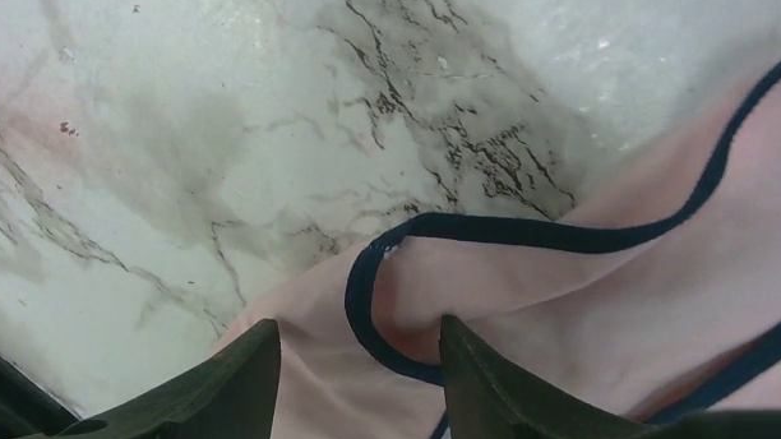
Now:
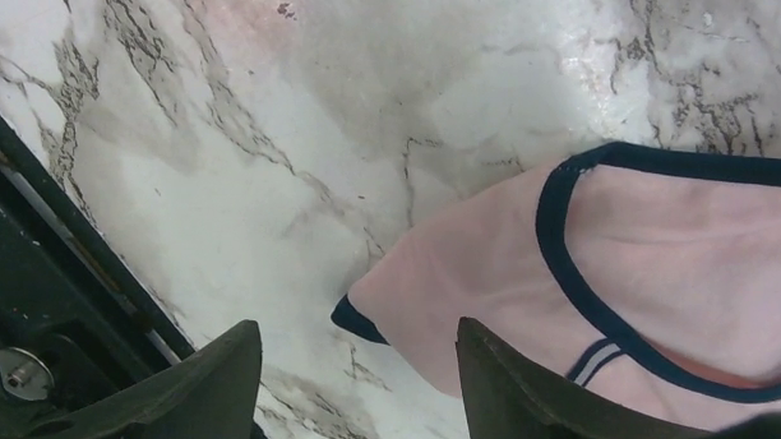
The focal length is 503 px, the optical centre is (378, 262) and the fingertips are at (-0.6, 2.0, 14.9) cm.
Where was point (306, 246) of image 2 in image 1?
[161, 333]
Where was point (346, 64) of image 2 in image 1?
[133, 165]
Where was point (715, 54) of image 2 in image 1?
[463, 94]
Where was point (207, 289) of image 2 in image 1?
[93, 382]
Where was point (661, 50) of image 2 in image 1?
[410, 100]
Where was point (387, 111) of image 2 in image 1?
[183, 201]
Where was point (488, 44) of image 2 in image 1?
[247, 124]
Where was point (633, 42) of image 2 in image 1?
[380, 98]
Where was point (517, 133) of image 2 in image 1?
[305, 202]
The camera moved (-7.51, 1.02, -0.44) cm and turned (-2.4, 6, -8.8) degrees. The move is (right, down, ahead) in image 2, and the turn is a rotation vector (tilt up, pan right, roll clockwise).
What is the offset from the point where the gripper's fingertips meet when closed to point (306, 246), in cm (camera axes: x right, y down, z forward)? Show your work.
Same point in image 1: (161, 333)
Lens distortion: small
Corrected for the turn = (161, 333) rotated by (2.4, -6, 8.8) degrees = (89, 275)
Shift in x = 89 − 306 = -217 px
Pixels from centre = 89 − 378 = -289 px
Depth = (focal length × move right − pixels from centre × move ahead) ÷ shift = (503 × (-7.51) − (-289) × (-0.44)) ÷ (-217) = (-3777.53 − 127.16) ÷ (-217) = -3904.69 ÷ (-217) = 18.0 cm
Right of the camera = (x − centre x) × depth ÷ focal length = (306 − 378) × 18.0 ÷ 503 = -2.6 cm
Down from the camera = (y − centre y) × depth ÷ focal length = (246 − 262) × 18.0 ÷ 503 = -0.6 cm
Offset = (right, down, depth) − fingertips = (-2.6, -0.6, 18.0) − (-0.6, 2.0, 14.9) = (-2.0, -2.6, 3.1) cm
Is that point where the fingertips would close? no
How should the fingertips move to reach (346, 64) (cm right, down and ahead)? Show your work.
Same point in image 1: (133, 165)
Lens distortion: small
Corrected for the turn = (133, 165) rotated by (2.4, -6, 8.8) degrees = (82, 93)
Shift in x = 82 − 346 = -264 px
Pixels from centre = 82 − 378 = -296 px
Depth = (focal length × move right − pixels from centre × move ahead) ÷ shift = (503 × (-7.51) − (-296) × (-0.44)) ÷ (-264) = (-3777.53 − 130.24) ÷ (-264) = -3907.77 ÷ (-264) = 14.8 cm
Right of the camera = (x − centre x) × depth ÷ focal length = (346 − 378) × 14.8 ÷ 503 = -0.9 cm
Down from the camera = (y − centre y) × depth ÷ focal length = (64 − 262) × 14.8 ÷ 503 = -5.8 cm
Offset = (right, down, depth) − fingertips = (-0.9, -5.8, 14.8) − (-0.6, 2.0, 14.9) = (-0.3, -7.8, -0.1) cm
Is that point where the fingertips would close? no
